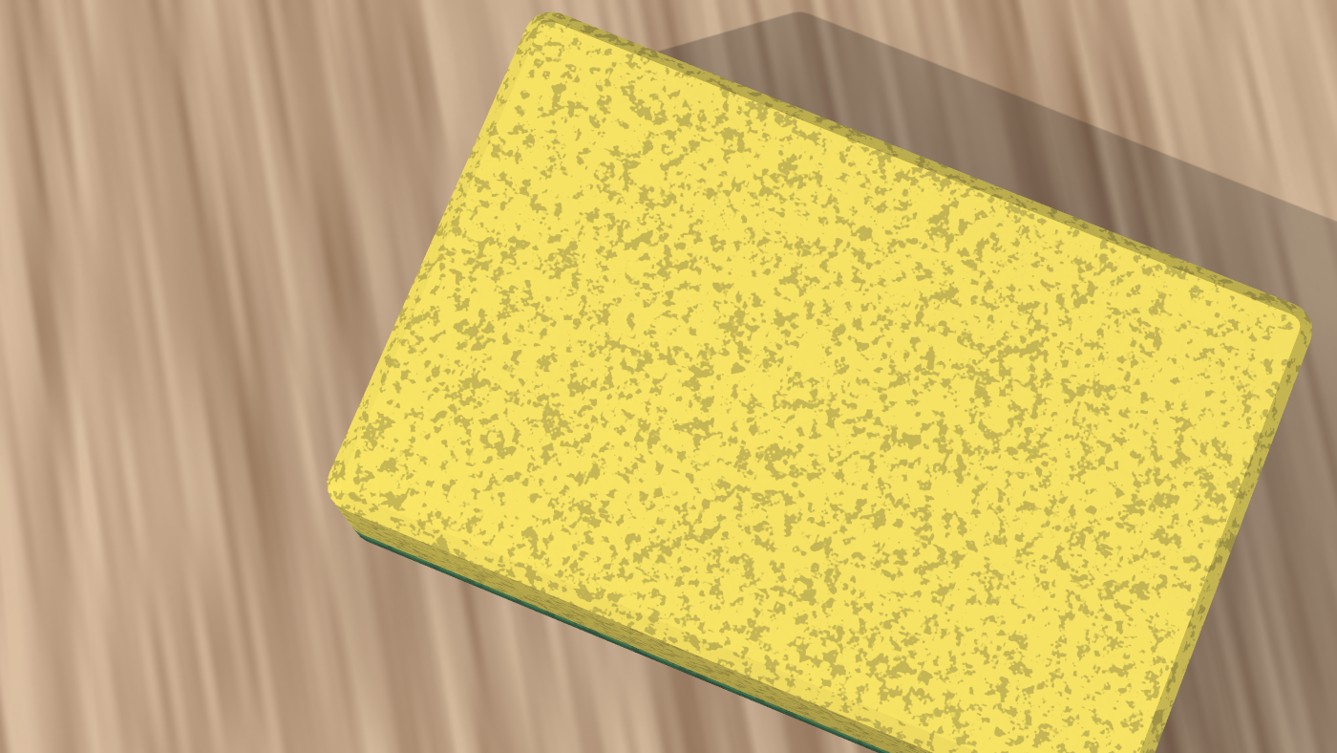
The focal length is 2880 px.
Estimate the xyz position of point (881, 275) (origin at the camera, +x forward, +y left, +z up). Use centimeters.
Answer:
(37.1, -2.8, 1.3)

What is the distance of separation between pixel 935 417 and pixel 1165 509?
0.103 feet

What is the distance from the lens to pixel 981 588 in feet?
1.191

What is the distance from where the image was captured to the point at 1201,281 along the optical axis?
0.371 metres

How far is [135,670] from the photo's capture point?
0.394m

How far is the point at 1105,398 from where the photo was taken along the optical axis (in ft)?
1.206

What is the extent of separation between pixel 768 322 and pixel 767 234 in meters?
0.012

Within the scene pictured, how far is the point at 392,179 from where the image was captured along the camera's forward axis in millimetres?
407

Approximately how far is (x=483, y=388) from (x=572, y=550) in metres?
0.024

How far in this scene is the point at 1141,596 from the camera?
14.28 inches

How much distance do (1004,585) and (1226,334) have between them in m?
0.044

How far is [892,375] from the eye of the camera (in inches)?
14.50

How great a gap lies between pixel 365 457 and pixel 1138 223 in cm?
11.7

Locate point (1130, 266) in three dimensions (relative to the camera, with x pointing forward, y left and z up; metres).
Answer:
(0.371, -0.060, 0.014)

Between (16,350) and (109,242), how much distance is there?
2.0 cm

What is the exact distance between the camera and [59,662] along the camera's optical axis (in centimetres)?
39.4

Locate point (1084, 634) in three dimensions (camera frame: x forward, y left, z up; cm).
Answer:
(36.2, -5.2, -3.2)

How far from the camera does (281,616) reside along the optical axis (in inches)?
15.55
